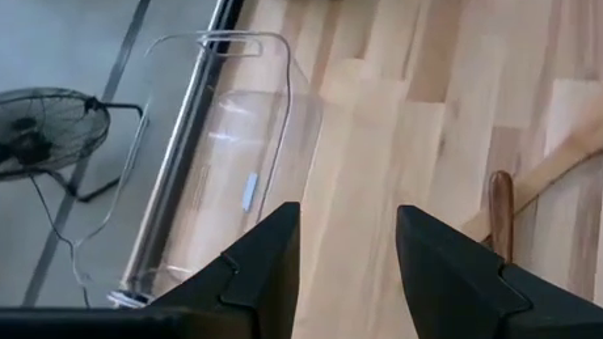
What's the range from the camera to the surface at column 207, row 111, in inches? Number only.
20.5
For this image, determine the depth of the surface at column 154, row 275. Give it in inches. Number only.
19.0
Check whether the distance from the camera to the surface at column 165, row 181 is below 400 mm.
No.
